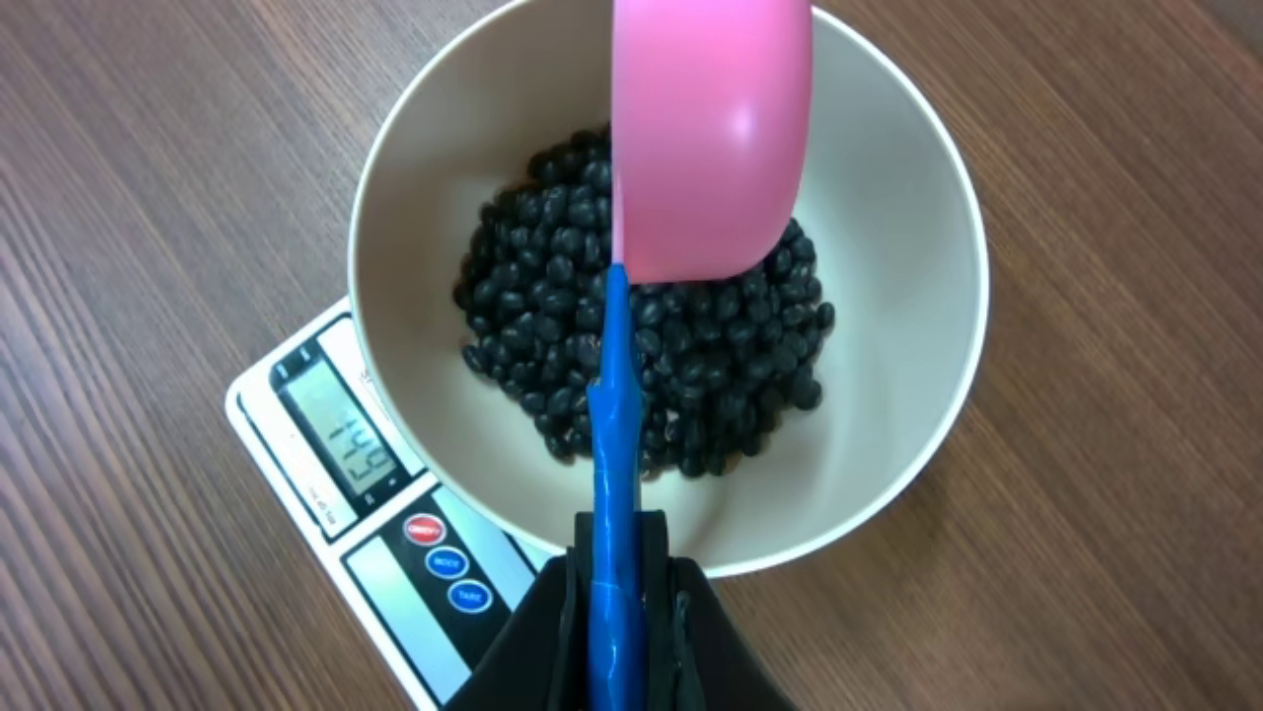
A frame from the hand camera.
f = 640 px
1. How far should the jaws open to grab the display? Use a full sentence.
The display measures 2 cm across.
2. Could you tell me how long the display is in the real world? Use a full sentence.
The true length of the display, not its pixel size, is 5 cm.
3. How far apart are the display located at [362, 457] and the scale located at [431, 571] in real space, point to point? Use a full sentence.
Taking depth into account, the display located at [362, 457] and the scale located at [431, 571] are 5 cm apart.
